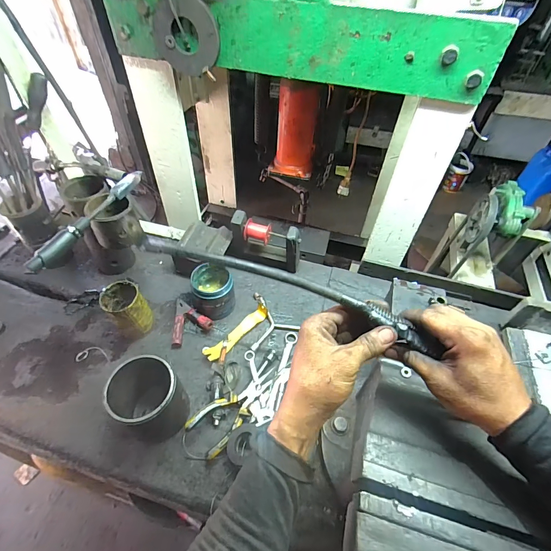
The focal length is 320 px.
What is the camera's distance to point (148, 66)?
724mm

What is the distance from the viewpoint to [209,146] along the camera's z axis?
1.183m

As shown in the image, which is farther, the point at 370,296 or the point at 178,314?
the point at 370,296

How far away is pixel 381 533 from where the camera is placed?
279 millimetres

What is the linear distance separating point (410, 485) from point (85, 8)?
231.0 cm

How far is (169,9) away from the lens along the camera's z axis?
60.3 cm

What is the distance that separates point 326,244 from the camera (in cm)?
114.5

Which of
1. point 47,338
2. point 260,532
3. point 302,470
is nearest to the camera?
point 260,532

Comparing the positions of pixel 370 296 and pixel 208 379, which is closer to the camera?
pixel 208 379

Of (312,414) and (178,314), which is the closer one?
(312,414)

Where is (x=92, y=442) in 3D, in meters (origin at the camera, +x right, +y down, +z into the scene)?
(-0.332, 0.303, 0.574)

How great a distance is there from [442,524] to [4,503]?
1.590 metres

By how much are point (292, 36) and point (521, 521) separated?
0.763 meters

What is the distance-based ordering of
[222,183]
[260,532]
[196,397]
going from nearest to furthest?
[260,532] < [196,397] < [222,183]

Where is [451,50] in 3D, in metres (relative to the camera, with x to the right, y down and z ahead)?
(0.306, -0.390, 0.551)

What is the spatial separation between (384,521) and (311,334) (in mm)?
176

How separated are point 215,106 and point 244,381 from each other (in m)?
0.901

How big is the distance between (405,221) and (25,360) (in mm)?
936

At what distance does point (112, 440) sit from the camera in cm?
57.2

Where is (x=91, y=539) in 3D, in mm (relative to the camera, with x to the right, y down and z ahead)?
(-642, 924, 1108)

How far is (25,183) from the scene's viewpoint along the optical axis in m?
0.696

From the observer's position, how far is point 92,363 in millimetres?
670

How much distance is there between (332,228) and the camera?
7.760ft
